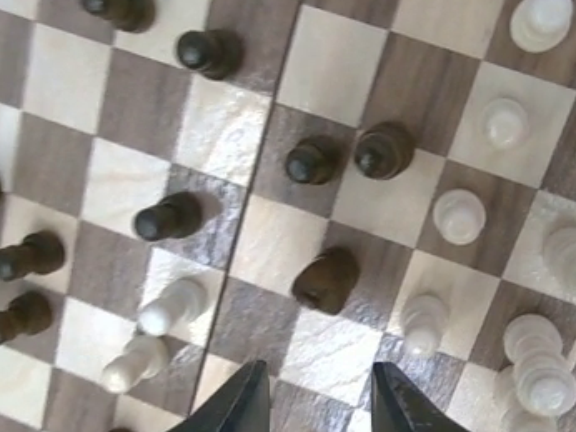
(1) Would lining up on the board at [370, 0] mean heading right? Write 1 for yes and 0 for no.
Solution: 1
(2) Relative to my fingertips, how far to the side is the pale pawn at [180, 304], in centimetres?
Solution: Close to 4.6 centimetres to the left.
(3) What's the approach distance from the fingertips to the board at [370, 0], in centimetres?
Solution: I'd say 11.4 centimetres.
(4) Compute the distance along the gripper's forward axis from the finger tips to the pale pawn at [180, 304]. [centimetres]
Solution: That'd be 5.8 centimetres.
